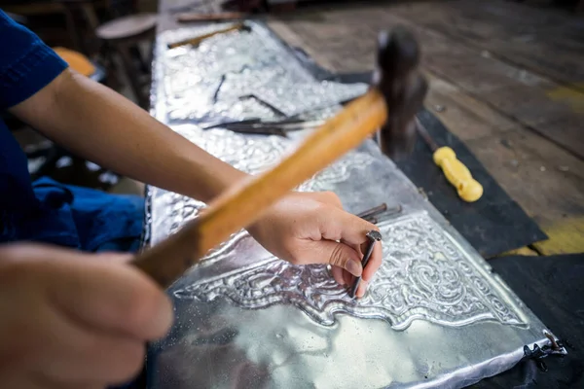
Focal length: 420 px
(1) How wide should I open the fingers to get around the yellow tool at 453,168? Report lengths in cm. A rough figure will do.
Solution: 3
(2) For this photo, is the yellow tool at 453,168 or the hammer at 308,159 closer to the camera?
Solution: hammer
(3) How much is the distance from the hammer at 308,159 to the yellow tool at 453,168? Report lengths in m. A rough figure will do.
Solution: 0.41
